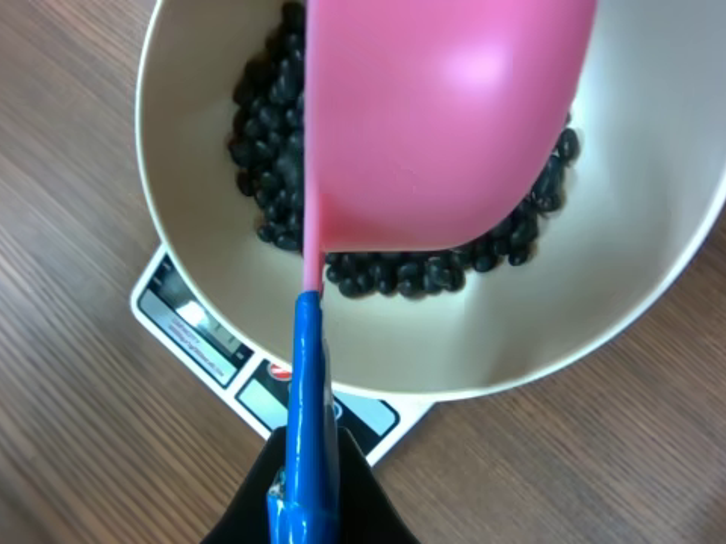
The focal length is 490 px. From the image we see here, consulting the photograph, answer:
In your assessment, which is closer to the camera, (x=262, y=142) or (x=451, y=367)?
(x=451, y=367)

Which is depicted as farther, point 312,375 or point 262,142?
point 262,142

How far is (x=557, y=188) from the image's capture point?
0.618ft

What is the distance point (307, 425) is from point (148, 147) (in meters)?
0.125

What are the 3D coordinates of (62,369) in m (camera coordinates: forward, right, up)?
(0.282, -0.184, -0.060)

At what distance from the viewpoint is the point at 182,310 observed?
0.806ft

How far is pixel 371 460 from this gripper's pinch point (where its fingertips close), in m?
0.152

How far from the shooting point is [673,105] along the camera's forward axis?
0.482 ft

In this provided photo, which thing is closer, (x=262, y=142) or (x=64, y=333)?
(x=262, y=142)

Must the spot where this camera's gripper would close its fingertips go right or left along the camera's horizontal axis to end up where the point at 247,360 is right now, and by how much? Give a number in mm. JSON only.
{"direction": "left", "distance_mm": 48}

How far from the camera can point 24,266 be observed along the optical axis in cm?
28.0

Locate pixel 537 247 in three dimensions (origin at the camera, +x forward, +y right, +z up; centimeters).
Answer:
(19.2, 6.5, 0.9)

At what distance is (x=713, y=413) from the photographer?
0.229 meters

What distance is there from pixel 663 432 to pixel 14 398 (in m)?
0.361

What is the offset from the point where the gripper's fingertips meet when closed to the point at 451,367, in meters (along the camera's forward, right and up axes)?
(0.061, 0.037, 0.005)

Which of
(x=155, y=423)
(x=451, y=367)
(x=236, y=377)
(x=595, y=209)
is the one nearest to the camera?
(x=451, y=367)

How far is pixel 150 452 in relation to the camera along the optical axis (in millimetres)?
277

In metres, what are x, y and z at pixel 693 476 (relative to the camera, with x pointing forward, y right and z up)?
(0.232, 0.146, -0.091)

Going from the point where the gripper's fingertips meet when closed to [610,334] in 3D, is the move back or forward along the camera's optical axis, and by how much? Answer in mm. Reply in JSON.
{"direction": "forward", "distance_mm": 39}

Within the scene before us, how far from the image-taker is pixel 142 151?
0.496ft

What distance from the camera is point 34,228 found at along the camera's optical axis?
277 mm

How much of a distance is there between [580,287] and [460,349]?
42 millimetres

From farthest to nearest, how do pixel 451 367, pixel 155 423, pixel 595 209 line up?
pixel 155 423 → pixel 595 209 → pixel 451 367

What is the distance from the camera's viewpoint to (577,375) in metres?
0.236

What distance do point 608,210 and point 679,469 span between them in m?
0.139

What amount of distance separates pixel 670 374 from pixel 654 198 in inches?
4.55

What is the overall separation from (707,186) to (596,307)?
0.132 feet
